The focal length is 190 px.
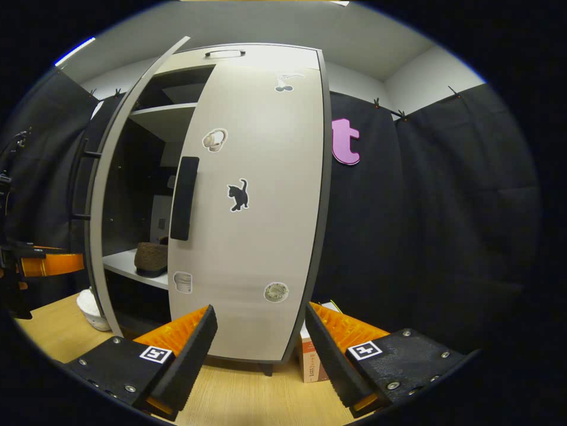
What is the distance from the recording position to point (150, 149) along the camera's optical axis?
523mm

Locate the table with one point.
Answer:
[244, 396]

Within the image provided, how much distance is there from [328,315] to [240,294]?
0.225 metres

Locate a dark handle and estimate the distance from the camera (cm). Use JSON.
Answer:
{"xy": [184, 197], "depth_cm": 24.7}

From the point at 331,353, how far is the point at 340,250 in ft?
2.572

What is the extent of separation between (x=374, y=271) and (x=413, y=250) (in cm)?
25.5

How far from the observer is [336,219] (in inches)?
31.80

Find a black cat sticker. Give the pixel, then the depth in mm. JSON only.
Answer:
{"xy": [238, 195], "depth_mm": 297}

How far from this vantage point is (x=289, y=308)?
312 mm

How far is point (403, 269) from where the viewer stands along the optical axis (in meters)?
0.838

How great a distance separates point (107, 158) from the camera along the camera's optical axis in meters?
0.305

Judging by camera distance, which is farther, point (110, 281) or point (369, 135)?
point (369, 135)

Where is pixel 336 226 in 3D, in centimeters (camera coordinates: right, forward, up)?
(23.8, 80.8, -6.8)

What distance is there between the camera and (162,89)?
1.380 ft

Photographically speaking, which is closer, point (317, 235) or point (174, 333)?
point (174, 333)

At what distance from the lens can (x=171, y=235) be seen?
24.4 cm

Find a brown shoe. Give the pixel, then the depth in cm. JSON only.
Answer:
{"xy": [151, 258], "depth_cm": 33.7}

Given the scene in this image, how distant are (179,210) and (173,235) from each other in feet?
0.145

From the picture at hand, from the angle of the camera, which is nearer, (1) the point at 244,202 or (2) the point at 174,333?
(2) the point at 174,333

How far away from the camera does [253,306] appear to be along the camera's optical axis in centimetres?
30.1

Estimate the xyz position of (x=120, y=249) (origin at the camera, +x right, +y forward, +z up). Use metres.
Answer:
(-0.499, 0.412, -0.127)
